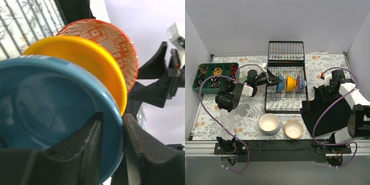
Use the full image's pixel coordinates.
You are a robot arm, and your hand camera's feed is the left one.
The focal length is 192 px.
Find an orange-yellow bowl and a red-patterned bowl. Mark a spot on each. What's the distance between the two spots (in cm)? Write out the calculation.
Orange-yellow bowl: at (84, 55), depth ≈ 17.2 cm
Red-patterned bowl: at (116, 44), depth ≈ 26.1 cm
Difference in the image plane ≈ 4.5 cm
Depth difference = 26.1 - 17.2 = 8.9 cm
Total distance = sqrt(difference in the image plane^2 + depth difference^2) = sqrt(4.5^2 + 8.9^2) = 10.0 cm
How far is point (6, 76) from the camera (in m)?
0.137
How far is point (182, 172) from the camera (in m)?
0.032
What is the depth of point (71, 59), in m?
0.176
